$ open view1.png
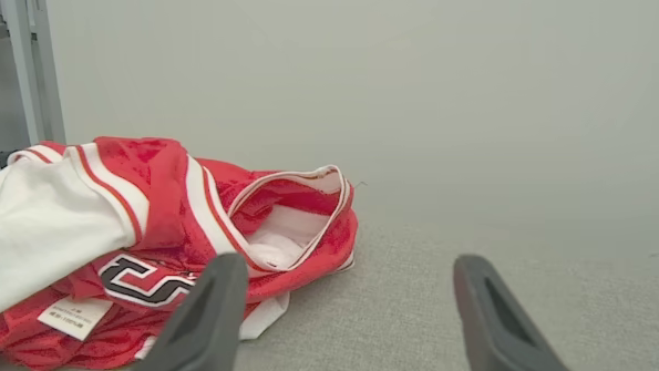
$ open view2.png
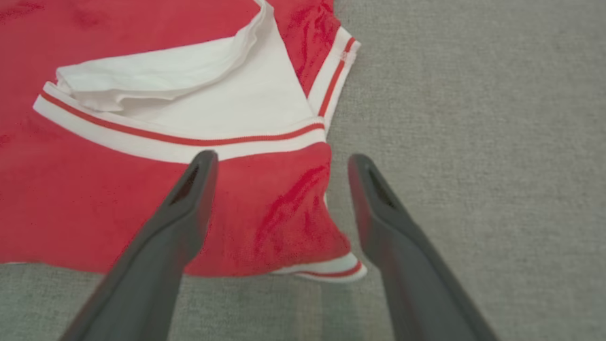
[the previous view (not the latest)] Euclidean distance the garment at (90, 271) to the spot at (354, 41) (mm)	550
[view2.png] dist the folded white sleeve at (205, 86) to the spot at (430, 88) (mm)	128
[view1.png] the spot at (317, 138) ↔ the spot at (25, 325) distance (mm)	582
